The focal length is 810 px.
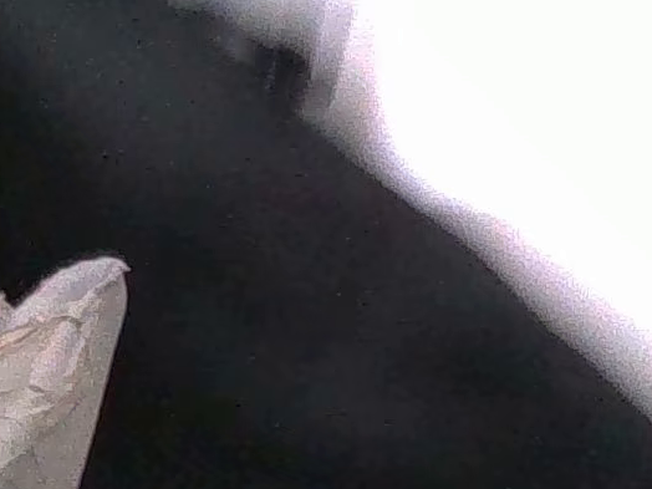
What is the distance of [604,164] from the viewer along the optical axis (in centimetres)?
55.5

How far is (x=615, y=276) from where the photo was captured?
1.905ft

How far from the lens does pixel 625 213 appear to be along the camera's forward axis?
574mm

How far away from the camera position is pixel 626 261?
58.7 centimetres

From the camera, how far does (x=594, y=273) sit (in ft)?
1.91
